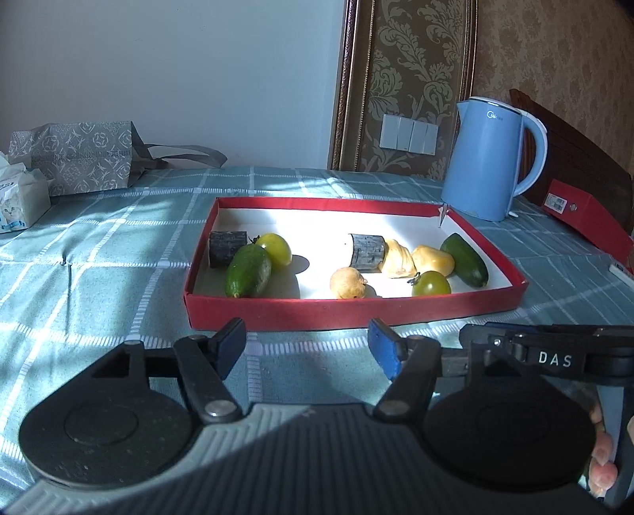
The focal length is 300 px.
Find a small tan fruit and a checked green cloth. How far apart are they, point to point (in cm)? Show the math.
Small tan fruit: pixel (348, 283), depth ≈ 22.8 cm
Checked green cloth: pixel (98, 246), depth ≈ 27.3 cm
Offset in the image plane ≈ 27.0 cm
Depth offset = 27.3 − 22.8 = 4.5 cm
Straight-line distance = √(offset in the image plane² + depth offset²) = √(27.0² + 4.5²) = 27.4 cm
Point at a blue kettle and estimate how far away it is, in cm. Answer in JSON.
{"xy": [489, 158], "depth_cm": 45.5}
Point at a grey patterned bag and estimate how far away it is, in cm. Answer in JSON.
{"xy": [85, 156], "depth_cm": 38.4}
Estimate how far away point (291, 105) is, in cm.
65.4
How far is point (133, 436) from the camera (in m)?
0.044
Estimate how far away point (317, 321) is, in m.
0.205
